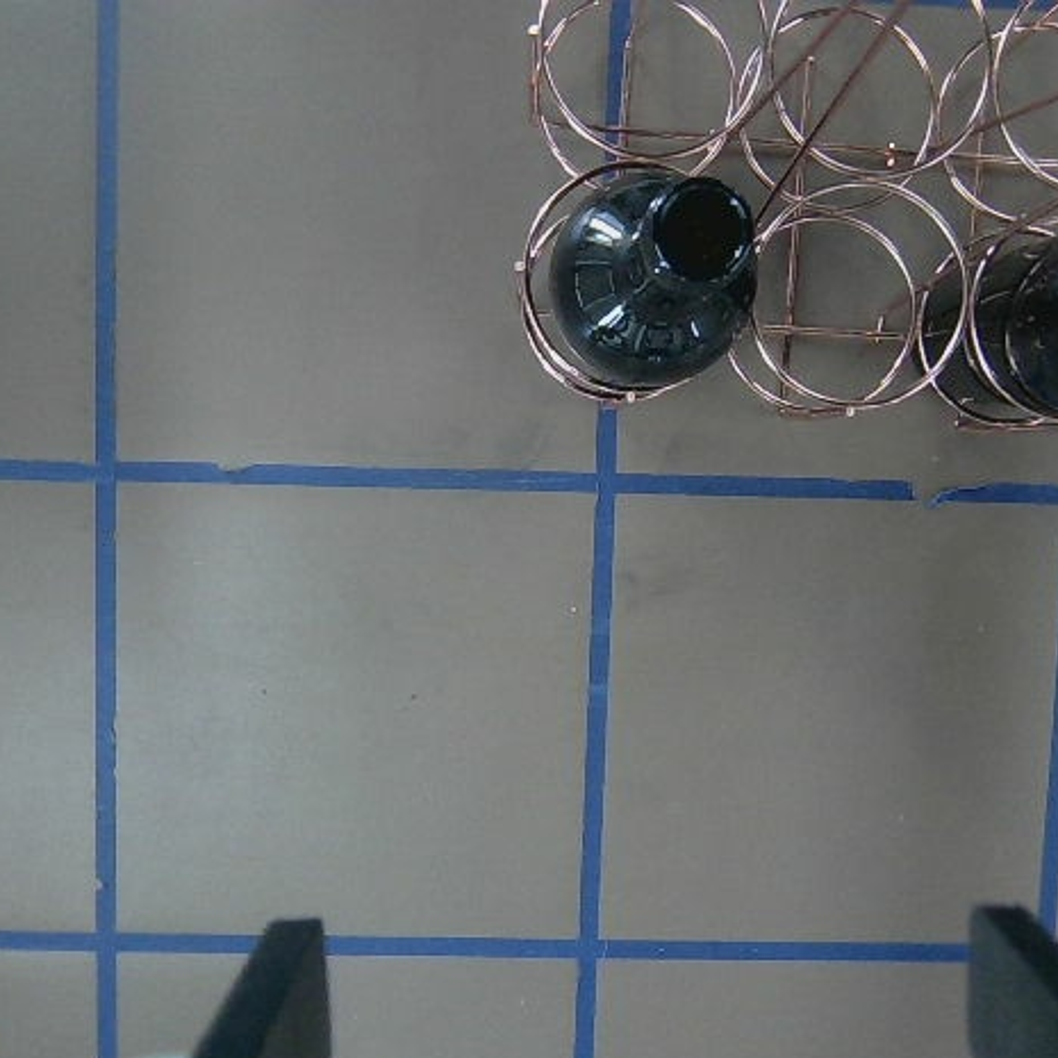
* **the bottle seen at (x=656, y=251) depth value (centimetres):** 26.2
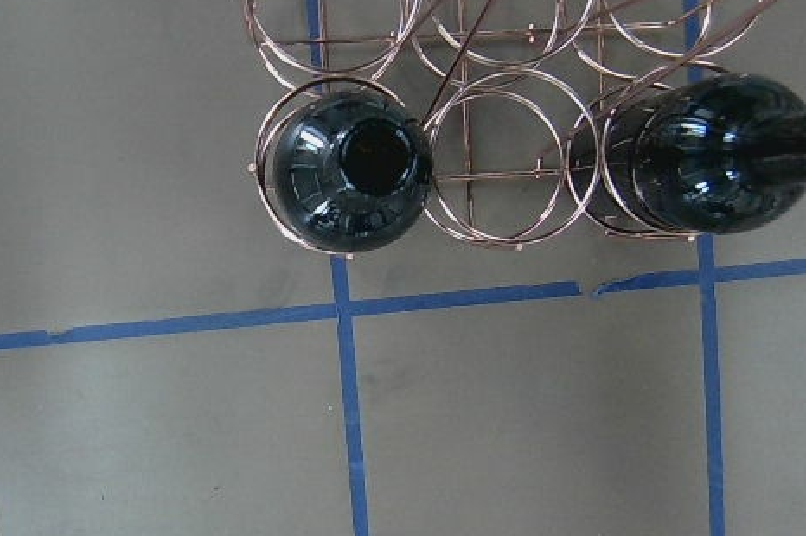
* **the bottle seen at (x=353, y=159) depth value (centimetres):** 25.7
